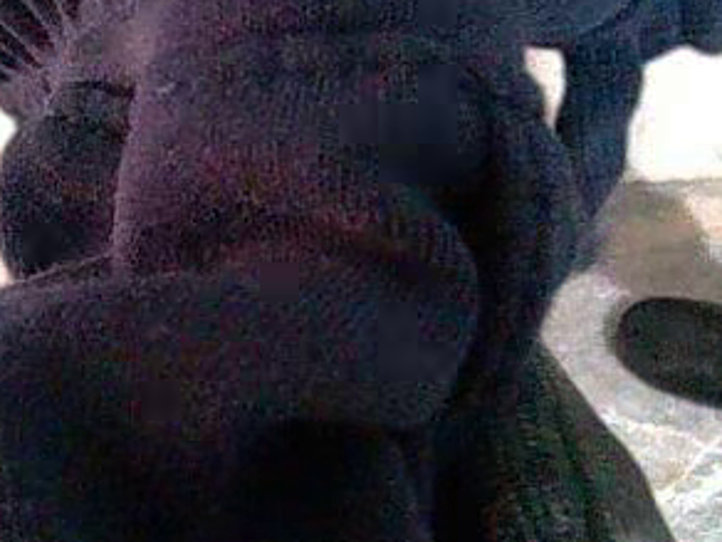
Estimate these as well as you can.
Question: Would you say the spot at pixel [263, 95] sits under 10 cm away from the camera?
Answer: Yes

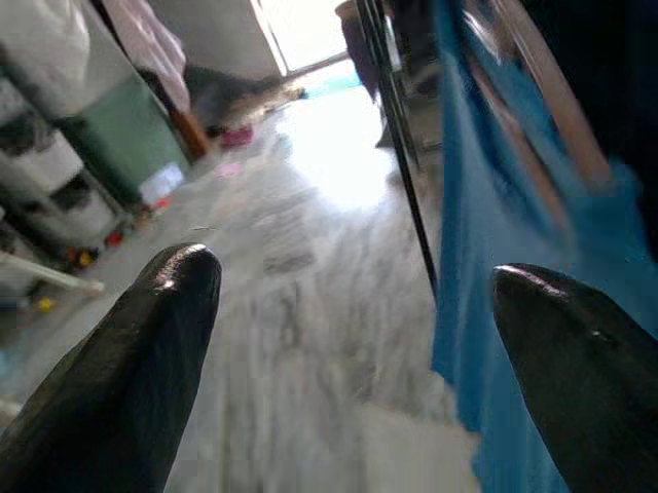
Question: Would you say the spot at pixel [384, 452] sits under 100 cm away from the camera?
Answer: Yes

